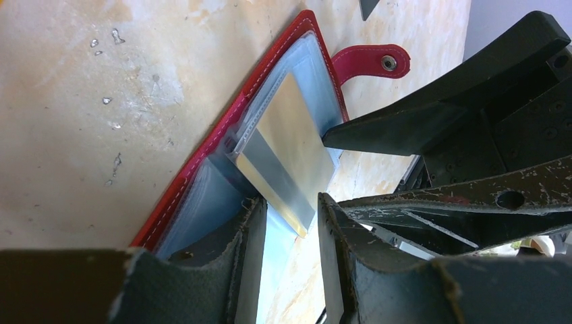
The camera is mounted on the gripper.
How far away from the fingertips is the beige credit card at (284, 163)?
19 mm
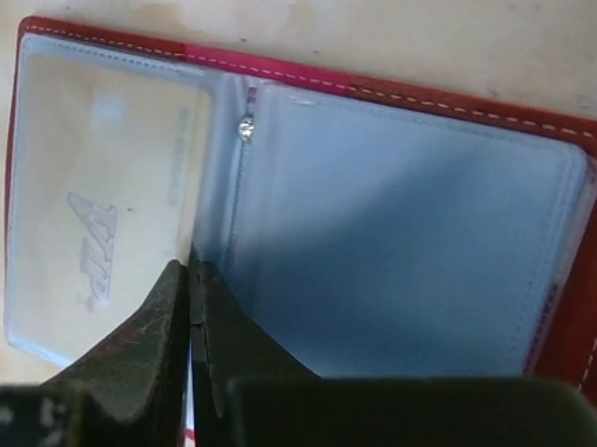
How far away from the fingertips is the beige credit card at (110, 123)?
46 mm
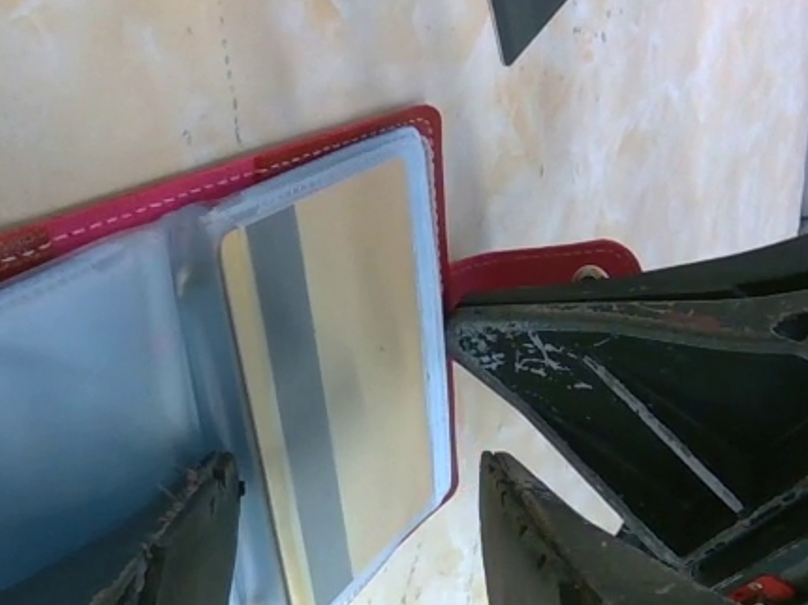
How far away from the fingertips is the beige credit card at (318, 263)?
39 mm
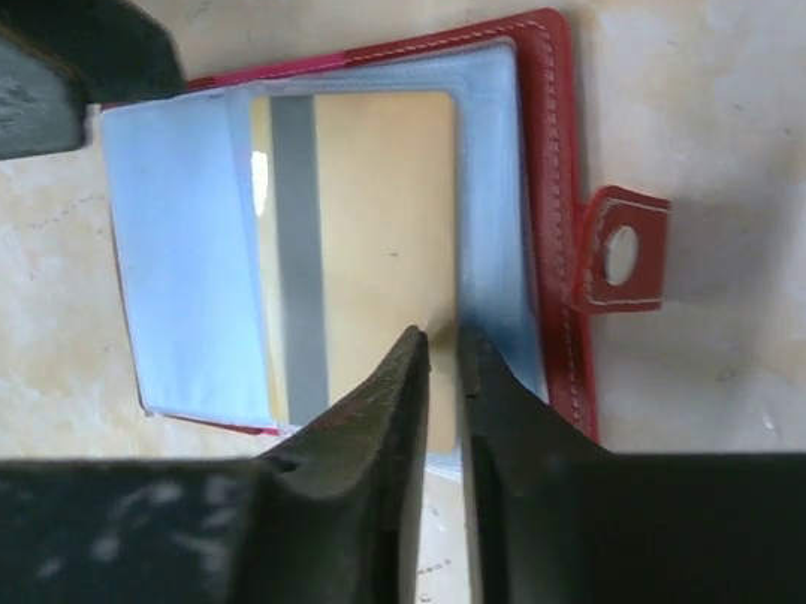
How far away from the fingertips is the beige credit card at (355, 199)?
42 mm
